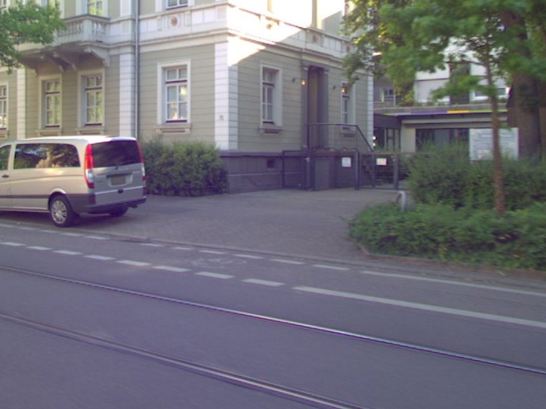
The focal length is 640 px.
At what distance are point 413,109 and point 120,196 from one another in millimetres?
27479

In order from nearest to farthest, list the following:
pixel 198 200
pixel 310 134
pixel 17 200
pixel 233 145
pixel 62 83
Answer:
pixel 17 200 → pixel 198 200 → pixel 233 145 → pixel 62 83 → pixel 310 134

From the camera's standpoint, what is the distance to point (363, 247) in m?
10.8

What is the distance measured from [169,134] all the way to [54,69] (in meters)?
5.98

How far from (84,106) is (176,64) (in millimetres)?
4395

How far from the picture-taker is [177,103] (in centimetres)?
2032

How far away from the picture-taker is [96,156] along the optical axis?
12.9 m

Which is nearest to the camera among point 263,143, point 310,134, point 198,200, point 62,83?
point 198,200

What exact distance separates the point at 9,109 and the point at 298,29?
39.0 ft

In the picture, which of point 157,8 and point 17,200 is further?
point 157,8

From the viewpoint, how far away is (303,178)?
23211mm

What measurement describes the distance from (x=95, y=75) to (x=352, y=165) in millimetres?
9388

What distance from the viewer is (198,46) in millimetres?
19555

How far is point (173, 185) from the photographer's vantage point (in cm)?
1832

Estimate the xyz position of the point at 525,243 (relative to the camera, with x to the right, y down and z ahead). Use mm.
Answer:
(3333, 475, 9474)

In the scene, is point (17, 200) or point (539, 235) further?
point (17, 200)

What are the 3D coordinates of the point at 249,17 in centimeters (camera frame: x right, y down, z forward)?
(-74, -573, 2001)

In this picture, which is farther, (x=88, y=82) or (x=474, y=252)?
(x=88, y=82)

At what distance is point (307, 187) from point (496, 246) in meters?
13.7

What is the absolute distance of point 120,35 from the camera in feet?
68.4

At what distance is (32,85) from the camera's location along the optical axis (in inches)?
921

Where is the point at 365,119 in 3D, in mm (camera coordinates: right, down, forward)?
(3799, -3533, 27957)

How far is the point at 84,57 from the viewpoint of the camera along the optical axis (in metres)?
21.8
